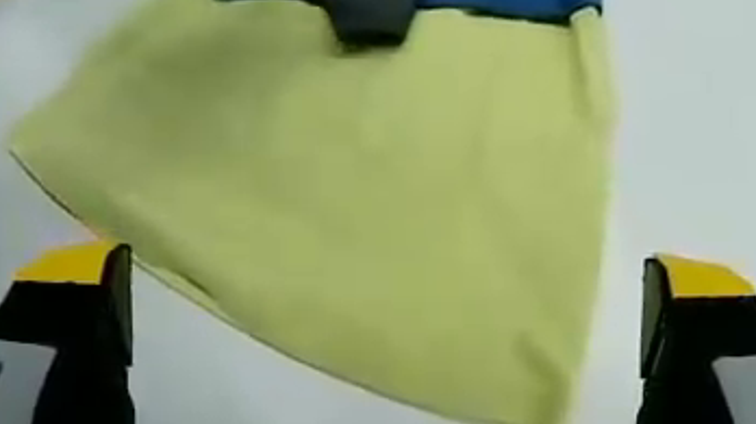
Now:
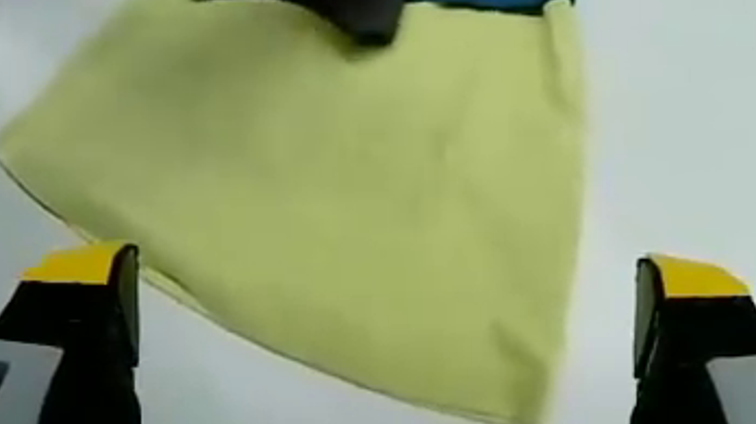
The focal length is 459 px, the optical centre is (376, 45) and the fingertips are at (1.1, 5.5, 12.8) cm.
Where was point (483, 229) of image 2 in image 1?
[503, 238]
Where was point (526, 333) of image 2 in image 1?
[548, 345]
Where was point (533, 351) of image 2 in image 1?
[555, 363]
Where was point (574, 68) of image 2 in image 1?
[601, 80]
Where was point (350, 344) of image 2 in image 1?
[366, 350]
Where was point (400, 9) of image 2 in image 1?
[423, 15]
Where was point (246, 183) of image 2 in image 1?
[263, 186]
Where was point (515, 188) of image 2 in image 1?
[538, 198]
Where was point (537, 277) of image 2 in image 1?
[559, 288]
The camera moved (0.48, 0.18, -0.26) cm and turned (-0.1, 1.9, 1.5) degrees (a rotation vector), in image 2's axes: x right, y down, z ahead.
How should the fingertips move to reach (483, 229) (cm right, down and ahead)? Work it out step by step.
Same point in image 1: (503, 238)
Lens distortion: too large to triangulate
Estimated depth ≈ 18.4 cm
Right of the camera ≈ 4.6 cm
Down from the camera ≈ 7.9 cm
Offset = (right, down, depth) - fingertips = (4.6, 7.9, 18.4) - (1.1, 5.5, 12.8) = (3.5, 2.4, 5.6) cm
Between the fingers? no
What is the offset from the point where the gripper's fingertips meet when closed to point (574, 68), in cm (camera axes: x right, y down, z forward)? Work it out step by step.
Same point in image 1: (601, 80)
Lens distortion: too large to triangulate
Estimated depth ≈ 23.6 cm
Right of the camera ≈ 10.9 cm
Down from the camera ≈ 1.2 cm
Offset = (right, down, depth) - fingertips = (10.9, 1.2, 23.6) - (1.1, 5.5, 12.8) = (9.8, -4.3, 10.8) cm
Between the fingers? no
